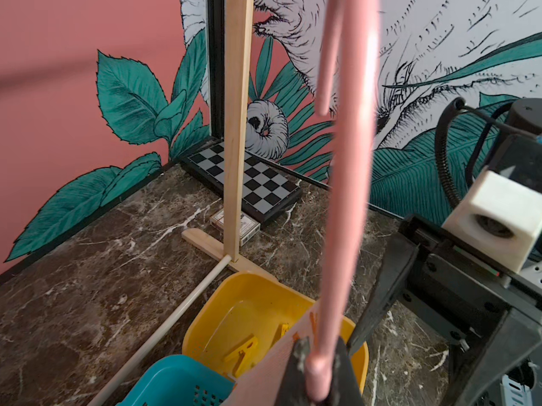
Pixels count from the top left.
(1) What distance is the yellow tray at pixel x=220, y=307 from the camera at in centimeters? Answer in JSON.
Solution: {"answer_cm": 47.6}
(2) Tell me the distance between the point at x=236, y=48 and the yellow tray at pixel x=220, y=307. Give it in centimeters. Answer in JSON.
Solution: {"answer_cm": 35.5}
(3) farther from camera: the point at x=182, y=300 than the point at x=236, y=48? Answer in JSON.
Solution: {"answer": true}
